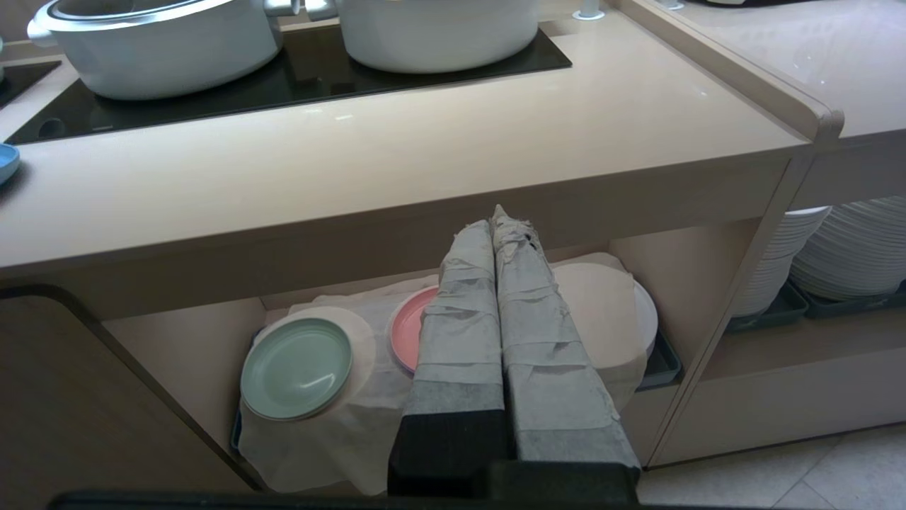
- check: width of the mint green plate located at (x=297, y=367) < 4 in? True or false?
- false
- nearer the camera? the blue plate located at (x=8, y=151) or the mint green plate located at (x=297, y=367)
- the blue plate
